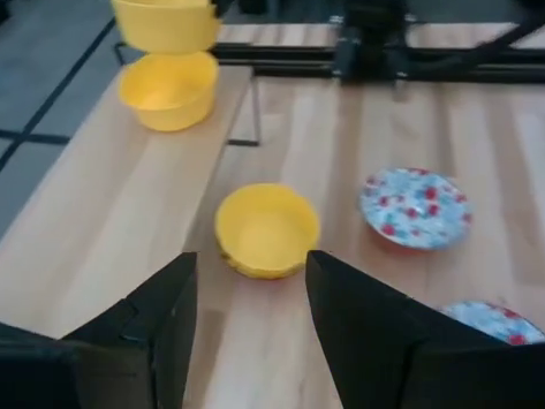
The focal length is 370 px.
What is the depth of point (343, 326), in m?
0.08
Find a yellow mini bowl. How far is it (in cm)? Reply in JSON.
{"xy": [168, 81], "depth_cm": 48.0}
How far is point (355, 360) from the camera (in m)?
0.08
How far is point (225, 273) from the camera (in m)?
0.49
